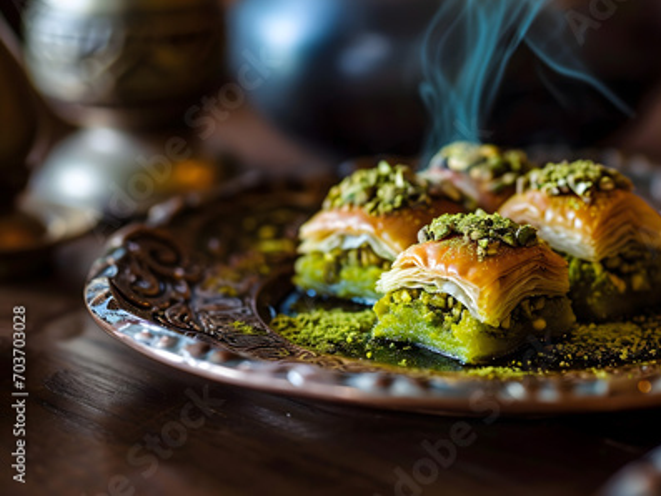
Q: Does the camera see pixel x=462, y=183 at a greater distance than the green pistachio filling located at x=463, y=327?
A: Yes.
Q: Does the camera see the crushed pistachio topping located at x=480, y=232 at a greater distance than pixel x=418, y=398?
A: Yes.
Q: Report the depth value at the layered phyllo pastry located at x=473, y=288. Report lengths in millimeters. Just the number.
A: 363
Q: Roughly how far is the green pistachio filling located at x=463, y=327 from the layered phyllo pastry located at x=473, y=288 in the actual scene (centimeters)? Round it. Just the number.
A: 1
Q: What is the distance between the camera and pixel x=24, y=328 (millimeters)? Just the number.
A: 406
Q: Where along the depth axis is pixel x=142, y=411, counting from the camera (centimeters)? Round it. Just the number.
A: 35
